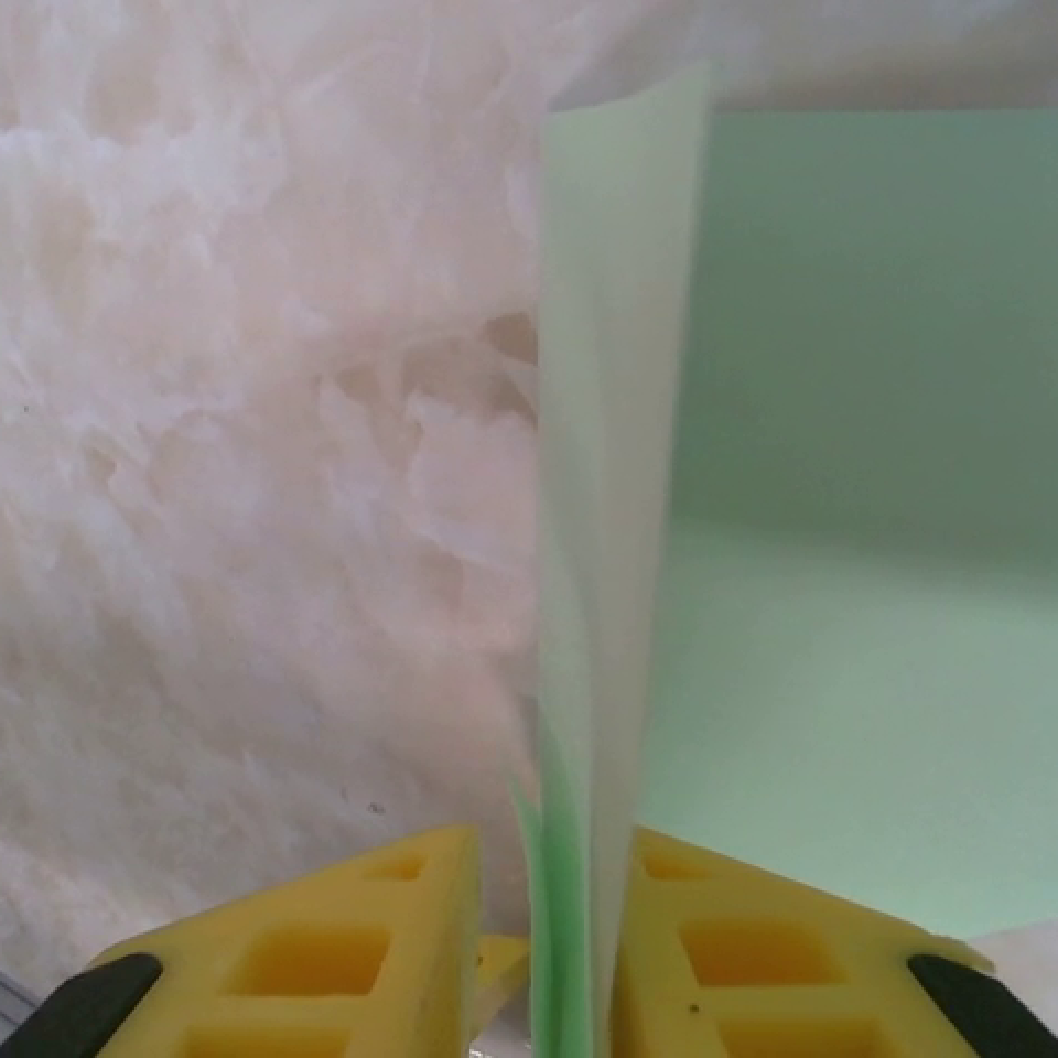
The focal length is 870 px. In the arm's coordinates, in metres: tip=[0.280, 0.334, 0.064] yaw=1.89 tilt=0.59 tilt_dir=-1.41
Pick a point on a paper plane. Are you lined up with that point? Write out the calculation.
Paper plane: at (611, 552)
Where the gripper would land: (720, 667)
Error right in the image ≈ -0.019 m
Error up in the image ≈ 0.015 m
Image right, in the arm's axes = (cos(yaw), sin(yaw)) = (cos(1.89), sin(1.89)) = (-0.314, 0.949)
Image up, in the arm's axes = (-sin(yaw), cos(yaw)) = (-0.949, -0.314)
Move = error right · image right + error up · image up = -0.019 · (-0.314, 0.949) + 0.015 · (-0.949, -0.314) = (-0.008, -0.023) m
New position = tip + move = (0.280, 0.334) + (-0.008, -0.023) = (0.272, 0.311) m
Distance to move = √((-0.008)² + (-0.023)²) = 0.024 m
Lined up (within 0.02 m)? 0.024 ≥ 0.02, so no
